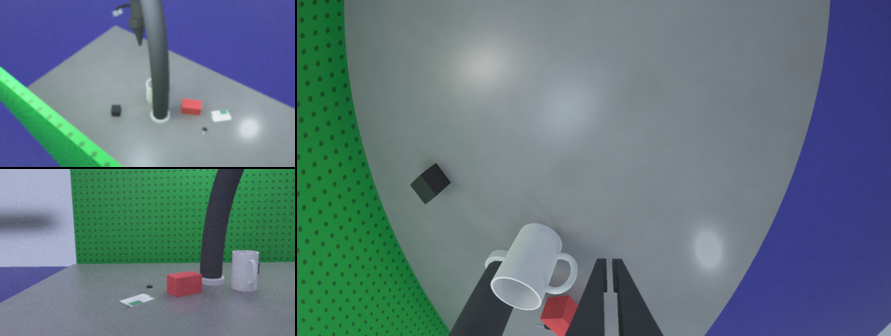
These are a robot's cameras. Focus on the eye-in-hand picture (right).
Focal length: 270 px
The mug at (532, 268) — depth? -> Measured from the camera, the mug at (532, 268) is 13.0 inches away.
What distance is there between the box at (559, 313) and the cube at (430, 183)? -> The estimated distance from the cube at (430, 183) to the box at (559, 313) is 12.5 inches.
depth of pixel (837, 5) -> The camera sees pixel (837, 5) at a depth of 29.1 inches.
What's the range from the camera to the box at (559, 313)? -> The distance between the lens and the box at (559, 313) is 17.5 inches.
